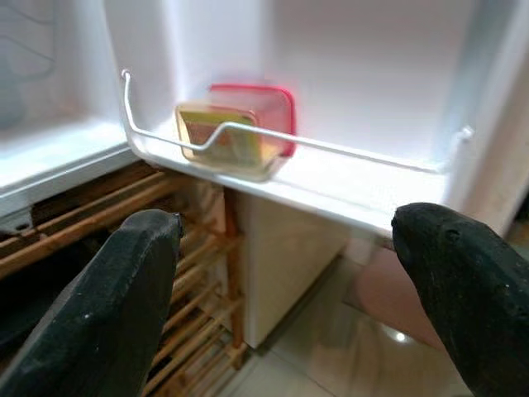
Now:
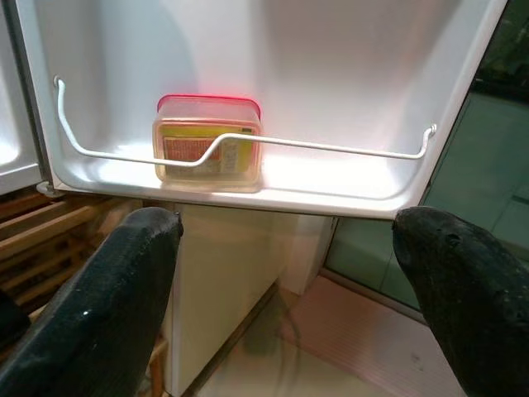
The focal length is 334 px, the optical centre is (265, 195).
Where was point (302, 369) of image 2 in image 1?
[367, 332]
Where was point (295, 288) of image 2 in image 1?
[359, 259]
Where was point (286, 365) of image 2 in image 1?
[352, 328]
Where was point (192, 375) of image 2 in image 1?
[266, 330]
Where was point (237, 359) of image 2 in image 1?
[306, 321]
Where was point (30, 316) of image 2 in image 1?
hidden
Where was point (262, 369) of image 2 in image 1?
[329, 330]
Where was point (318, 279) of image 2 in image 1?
[383, 252]
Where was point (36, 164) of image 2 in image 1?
hidden
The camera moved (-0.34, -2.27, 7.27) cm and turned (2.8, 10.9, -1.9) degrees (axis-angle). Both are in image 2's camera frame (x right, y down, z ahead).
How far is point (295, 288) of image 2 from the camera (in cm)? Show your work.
Match in image 1: (359, 259)
Lens distortion: small
Without the rotation = (359, 259) rotated by (-2.8, -10.9, 1.9) degrees = (291, 276)
Shift in y = 276 - 288 = -12 px
Pixels from centre = 276 - 195 = 81 px
Depth = (focal length · move down - pixels from centre · move ahead) / shift = (334 · (-2.27) - 81 · 7.27) / (-12) = (-758.18 - 588.87) / (-12) = -1347.05 / (-12) = 112.3 cm
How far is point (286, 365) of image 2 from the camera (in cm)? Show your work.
Match in image 1: (352, 328)
Lens distortion: small
Without the rotation = (352, 328) rotated by (-2.8, -10.9, 1.9) degrees = (283, 345)
Shift in y = 345 - 365 = -20 px
Pixels from centre = 345 - 195 = 150 px
Depth = (focal length · move down - pixels from centre · move ahead) / shift = (334 · (-2.27) - 150 · 7.27) / (-20) = (-758.18 - 1090.5) / (-20) = -1848.68 / (-20) = 92.4 cm
